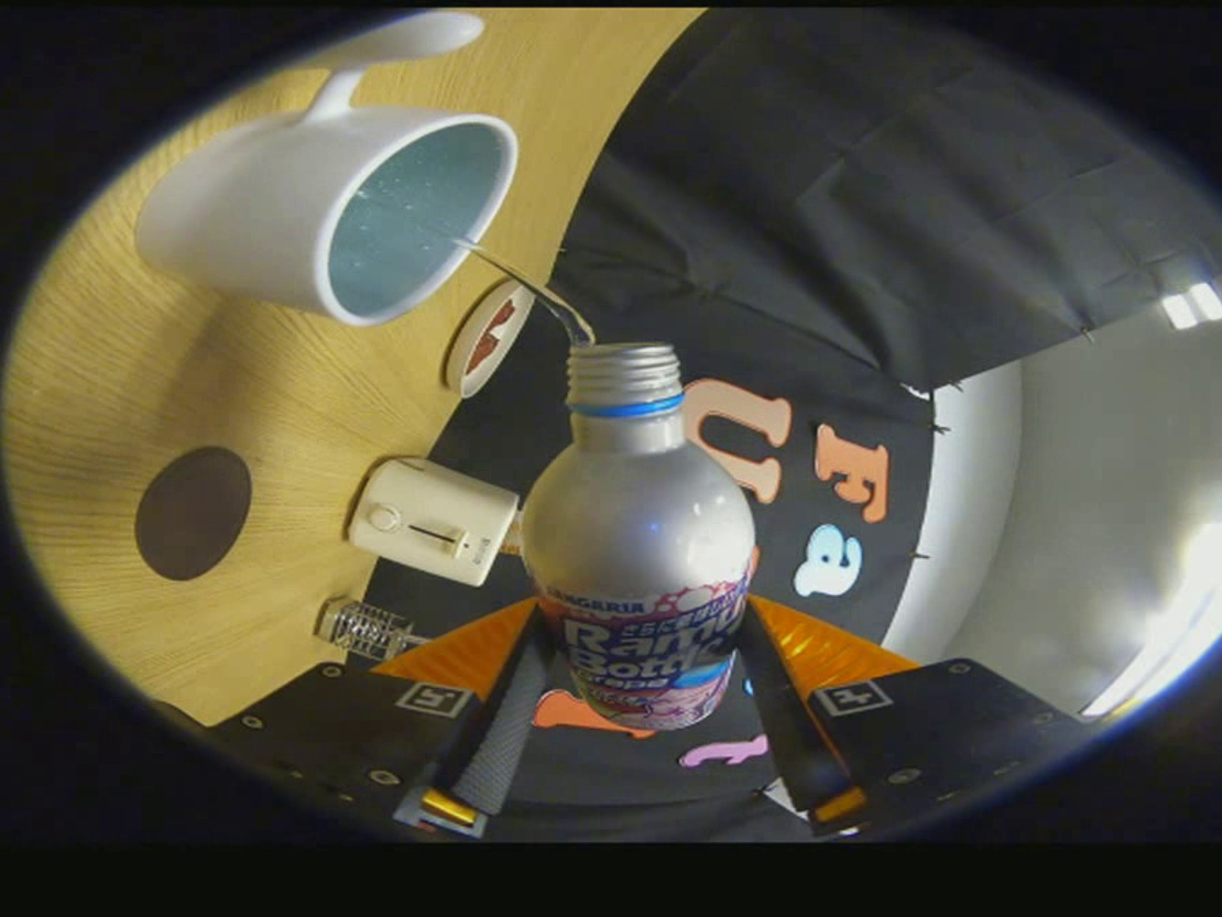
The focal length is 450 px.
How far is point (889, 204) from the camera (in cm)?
53.5
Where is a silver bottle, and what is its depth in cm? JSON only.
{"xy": [637, 536], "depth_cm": 9.8}
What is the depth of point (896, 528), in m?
0.934
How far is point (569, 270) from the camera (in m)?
0.782
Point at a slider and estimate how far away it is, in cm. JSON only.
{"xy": [453, 541], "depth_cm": 43.5}
